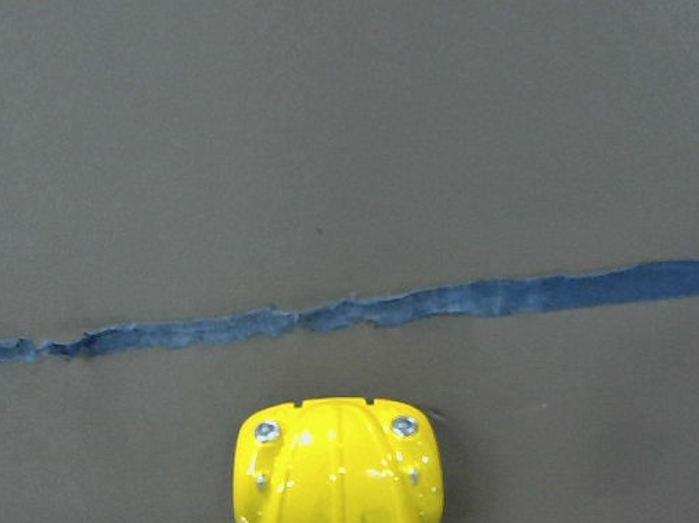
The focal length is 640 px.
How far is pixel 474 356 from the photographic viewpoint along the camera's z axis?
16.7 cm

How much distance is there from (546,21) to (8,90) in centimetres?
13.9

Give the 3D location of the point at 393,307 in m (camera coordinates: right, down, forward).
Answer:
(0.011, 0.012, 0.166)

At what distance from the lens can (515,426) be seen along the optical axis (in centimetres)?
16.7

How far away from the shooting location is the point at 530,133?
167 millimetres

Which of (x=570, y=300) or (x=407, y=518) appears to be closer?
(x=407, y=518)

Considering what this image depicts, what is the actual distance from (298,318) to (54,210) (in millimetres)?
68

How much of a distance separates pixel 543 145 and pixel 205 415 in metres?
0.111

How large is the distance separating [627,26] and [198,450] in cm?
15.6

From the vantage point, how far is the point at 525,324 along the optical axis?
0.167 meters

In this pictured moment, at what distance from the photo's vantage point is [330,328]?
0.543 feet

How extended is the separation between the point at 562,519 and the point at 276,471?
79 millimetres

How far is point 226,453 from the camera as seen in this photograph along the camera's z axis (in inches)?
6.49

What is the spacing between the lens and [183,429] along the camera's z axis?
16.5 cm

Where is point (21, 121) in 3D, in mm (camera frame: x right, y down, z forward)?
(-84, -36, 163)

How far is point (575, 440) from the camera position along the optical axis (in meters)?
0.168

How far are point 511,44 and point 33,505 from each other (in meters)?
0.171

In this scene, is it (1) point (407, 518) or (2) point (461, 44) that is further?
(2) point (461, 44)

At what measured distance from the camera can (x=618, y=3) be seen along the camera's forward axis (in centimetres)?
16.7

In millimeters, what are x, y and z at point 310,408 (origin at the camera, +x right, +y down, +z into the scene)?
(-9, 34, 148)

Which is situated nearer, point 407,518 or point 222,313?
point 407,518
